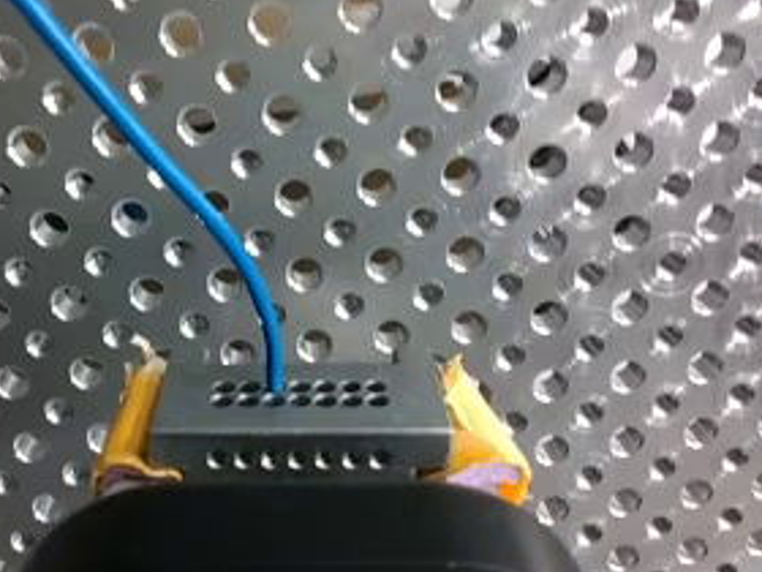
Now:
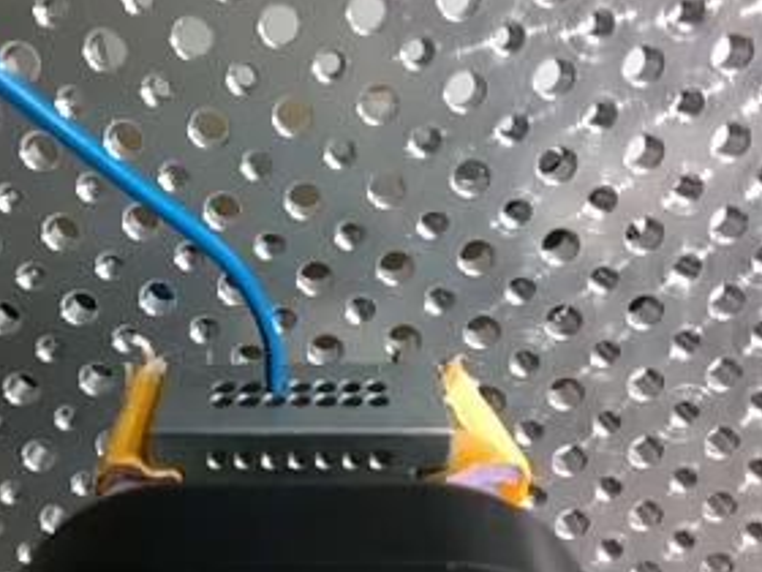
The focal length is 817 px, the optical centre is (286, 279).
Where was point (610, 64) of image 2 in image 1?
out of view
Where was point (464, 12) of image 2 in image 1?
out of view
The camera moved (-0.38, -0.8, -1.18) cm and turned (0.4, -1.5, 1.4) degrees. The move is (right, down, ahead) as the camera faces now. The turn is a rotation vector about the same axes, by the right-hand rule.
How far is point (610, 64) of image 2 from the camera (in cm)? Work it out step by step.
In image 1: out of view, so can't triangulate
Estimated depth ≈ 18.7 cm
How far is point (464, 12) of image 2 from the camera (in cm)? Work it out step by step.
In image 1: out of view, so can't triangulate
Estimated depth ≈ 18.5 cm
